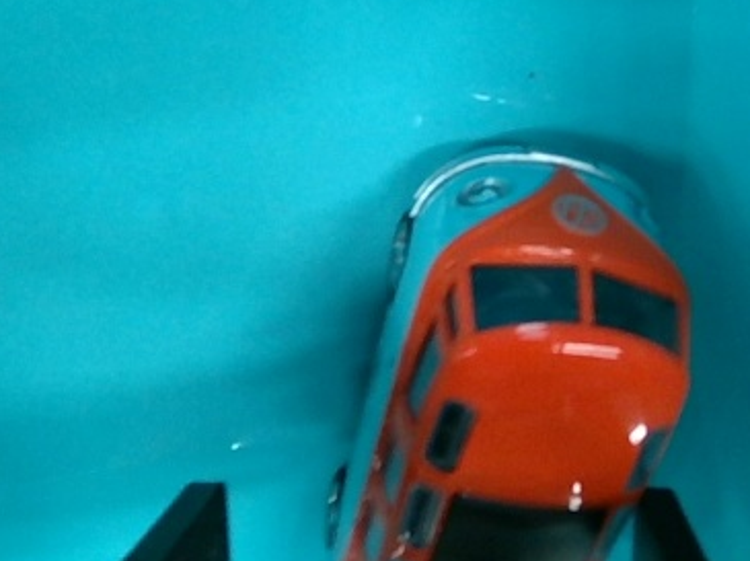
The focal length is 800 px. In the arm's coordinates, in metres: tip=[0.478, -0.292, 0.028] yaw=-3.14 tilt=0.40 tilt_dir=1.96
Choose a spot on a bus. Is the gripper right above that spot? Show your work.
Bus: at (537, 385)
Spot straight below the gripper: (437, 512)
Gap right in the image ≈ 0.014 m
Gap up in the image ≈ 0.052 m
Image right, in the arm's axes = (cos(yaw), sin(yaw)) = (cos(-3.14), sin(-3.14)) = (-1.000, -0.002)
Image up, in the arm's axes = (-sin(yaw), cos(yaw)) = (0.002, -1.000)
Move = gap right × image right + gap up × image up = 0.014 × (-1.000, -0.002) + 0.052 × (0.002, -1.000) = (-0.014, -0.052) m
New position = tip + move = (0.478, -0.292) + (-0.014, -0.052) = (0.464, -0.344) m
Length of the move = √((-0.014)² + (-0.052)²) = 0.054 m
Lined up (within 0.02 m)? 0.054 ≥ 0.02, so no
